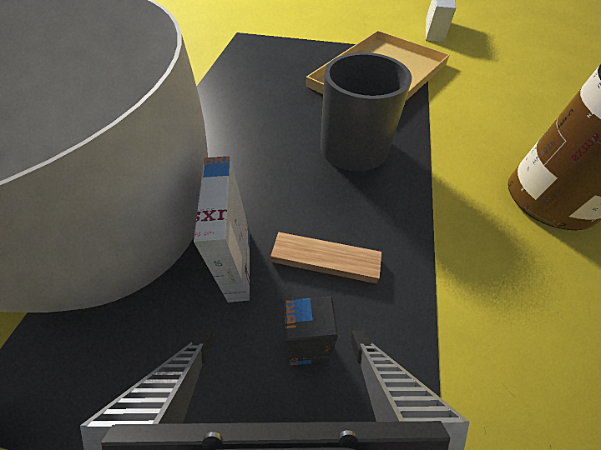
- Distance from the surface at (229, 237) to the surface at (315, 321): 6.1 centimetres
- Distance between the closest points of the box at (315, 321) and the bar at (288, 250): 4.2 centimetres
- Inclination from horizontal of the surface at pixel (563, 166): 90 degrees
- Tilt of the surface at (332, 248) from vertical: 90 degrees
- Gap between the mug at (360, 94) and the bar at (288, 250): 8.9 centimetres
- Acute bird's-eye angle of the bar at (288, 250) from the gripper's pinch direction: 14 degrees
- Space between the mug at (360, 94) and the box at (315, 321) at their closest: 15.3 centimetres
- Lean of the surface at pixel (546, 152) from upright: 0 degrees
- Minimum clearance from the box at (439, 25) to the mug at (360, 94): 21.9 centimetres
